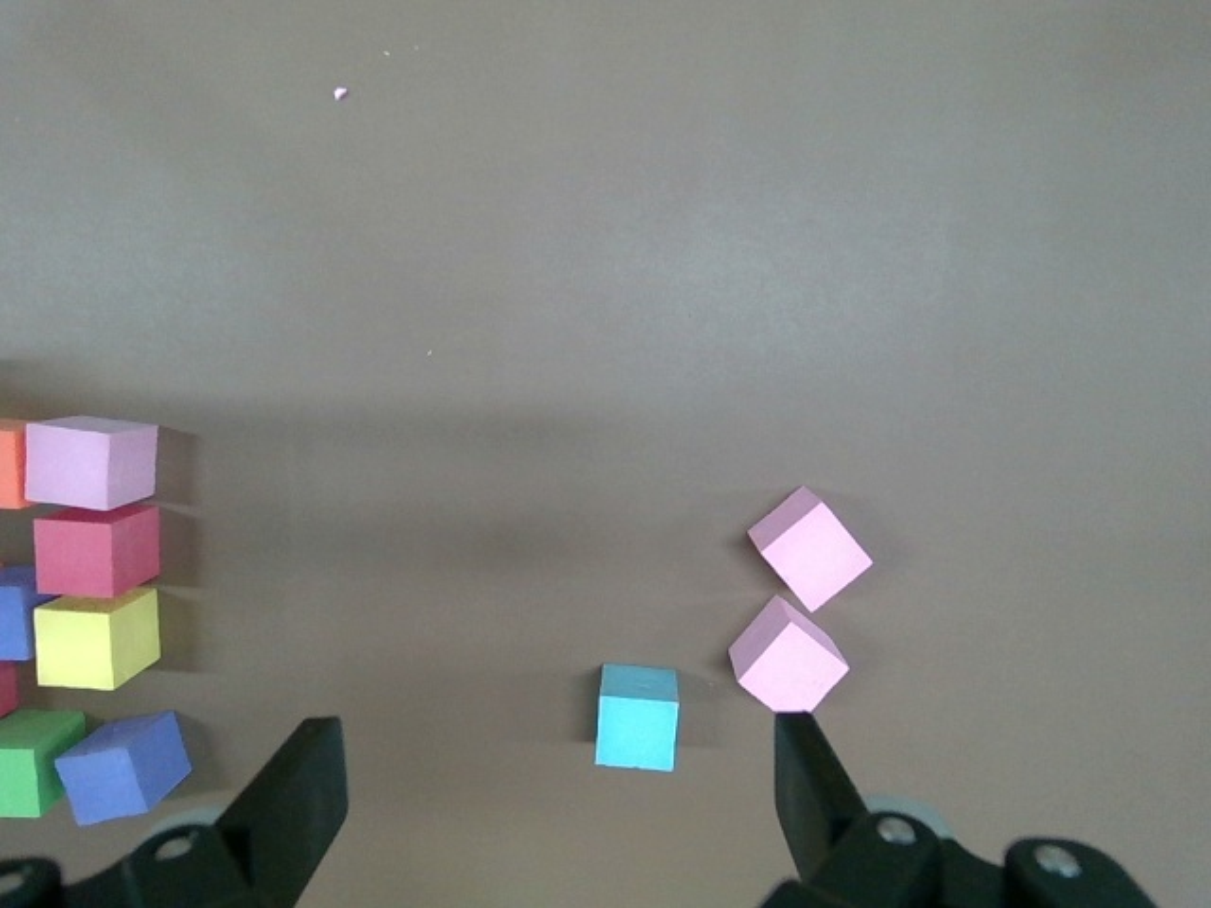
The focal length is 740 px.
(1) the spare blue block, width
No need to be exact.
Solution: around 6 cm
